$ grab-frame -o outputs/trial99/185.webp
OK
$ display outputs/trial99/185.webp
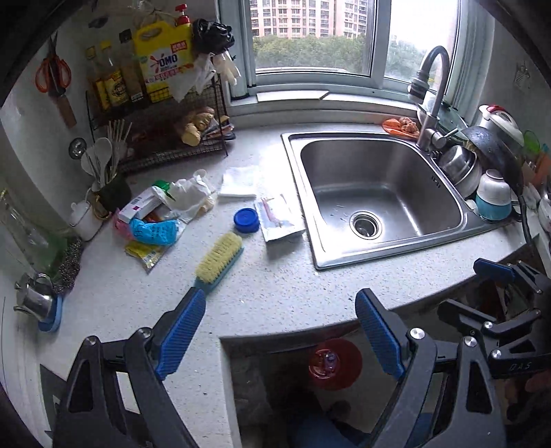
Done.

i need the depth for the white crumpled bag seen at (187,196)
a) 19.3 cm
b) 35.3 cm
b) 35.3 cm
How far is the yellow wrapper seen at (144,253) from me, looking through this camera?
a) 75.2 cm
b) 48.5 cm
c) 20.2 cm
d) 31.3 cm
d) 31.3 cm
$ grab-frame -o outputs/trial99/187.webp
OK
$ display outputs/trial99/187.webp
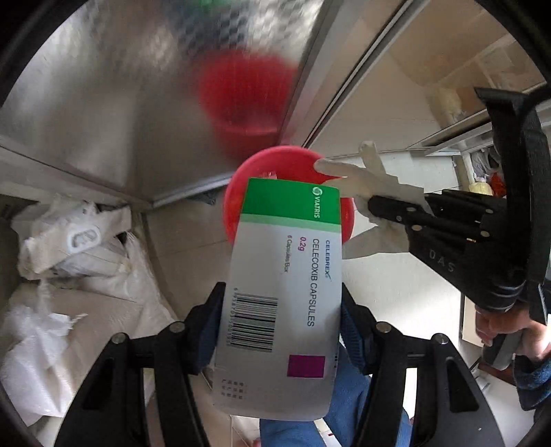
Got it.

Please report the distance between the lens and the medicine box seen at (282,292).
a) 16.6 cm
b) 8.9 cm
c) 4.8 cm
b) 8.9 cm
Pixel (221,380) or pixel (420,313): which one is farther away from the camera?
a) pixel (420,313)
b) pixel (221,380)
a) pixel (420,313)
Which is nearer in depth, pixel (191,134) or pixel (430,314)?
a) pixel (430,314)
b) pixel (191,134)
b) pixel (191,134)
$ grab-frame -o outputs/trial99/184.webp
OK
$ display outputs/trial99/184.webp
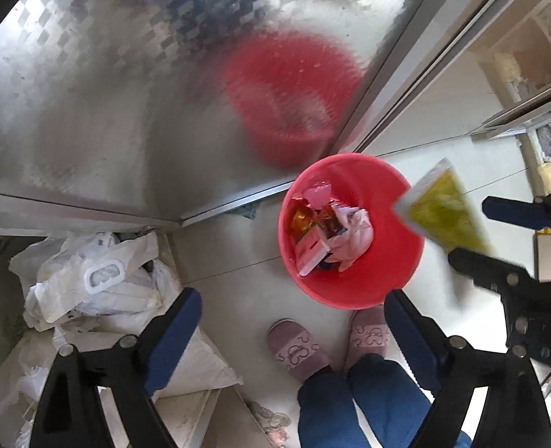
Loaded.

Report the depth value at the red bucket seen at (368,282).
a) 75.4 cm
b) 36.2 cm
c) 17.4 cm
b) 36.2 cm
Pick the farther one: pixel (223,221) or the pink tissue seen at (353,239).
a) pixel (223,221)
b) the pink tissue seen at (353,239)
a) pixel (223,221)
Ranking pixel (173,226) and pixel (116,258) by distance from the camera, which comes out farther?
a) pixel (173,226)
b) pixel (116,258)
a) pixel (173,226)
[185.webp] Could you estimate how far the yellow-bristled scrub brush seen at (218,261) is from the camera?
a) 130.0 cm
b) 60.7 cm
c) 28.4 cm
c) 28.4 cm
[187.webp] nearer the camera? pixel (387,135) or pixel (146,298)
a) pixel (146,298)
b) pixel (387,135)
a) pixel (146,298)
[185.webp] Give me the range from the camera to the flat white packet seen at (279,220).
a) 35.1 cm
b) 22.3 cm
a) 35.1 cm
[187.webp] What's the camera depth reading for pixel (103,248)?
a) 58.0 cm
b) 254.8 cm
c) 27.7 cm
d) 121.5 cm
c) 27.7 cm
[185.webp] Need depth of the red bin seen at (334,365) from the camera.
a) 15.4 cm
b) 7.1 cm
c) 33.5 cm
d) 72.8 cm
d) 72.8 cm
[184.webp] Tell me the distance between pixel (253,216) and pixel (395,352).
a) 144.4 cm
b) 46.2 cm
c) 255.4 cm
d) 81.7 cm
b) 46.2 cm
